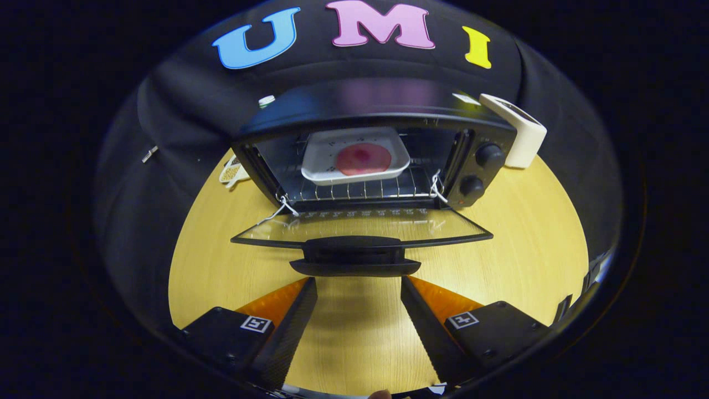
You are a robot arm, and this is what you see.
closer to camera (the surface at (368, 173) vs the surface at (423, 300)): surface at (423, 300)
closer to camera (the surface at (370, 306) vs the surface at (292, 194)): surface at (370, 306)
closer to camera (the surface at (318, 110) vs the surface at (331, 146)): surface at (318, 110)
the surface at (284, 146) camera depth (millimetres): 270
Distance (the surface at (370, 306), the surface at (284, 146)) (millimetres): 310
